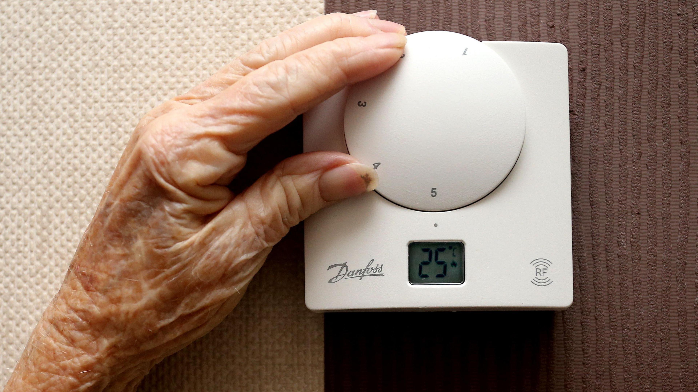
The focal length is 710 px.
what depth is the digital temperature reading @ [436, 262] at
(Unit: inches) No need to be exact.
Approximately 9 inches.

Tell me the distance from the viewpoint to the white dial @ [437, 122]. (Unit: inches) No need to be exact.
Approximately 9 inches.

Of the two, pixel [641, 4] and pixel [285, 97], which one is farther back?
Pixel [641, 4].

